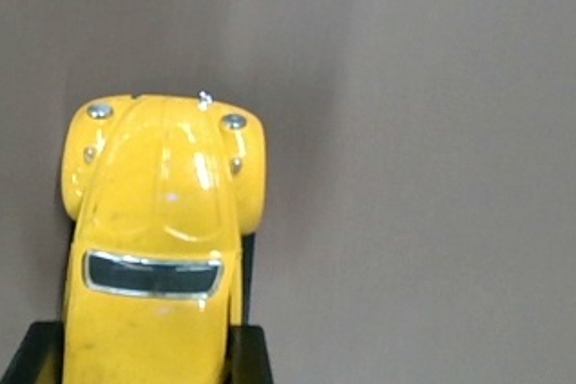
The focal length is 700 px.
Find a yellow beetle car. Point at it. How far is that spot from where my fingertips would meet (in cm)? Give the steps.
Where the fingertips would meet: pixel (150, 364), depth ≈ 16.4 cm
Yellow beetle car: pixel (162, 180), depth ≈ 14.7 cm
Forward = object depth - fingertip depth = 14.7 - 16.4 = -1.7 cm
Right of the fingertips ≈ 0.4 cm
Down from the fingertips ≈ -4.5 cm
Straight-line distance = sqrt(forward^2 + right^2 + down^2) = sqrt((-1.7)^2 + 0.4^2 + (-4.5)^2) = 4.8 cm
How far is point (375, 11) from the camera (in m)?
0.179
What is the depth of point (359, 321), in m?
0.183
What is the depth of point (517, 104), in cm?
18.1
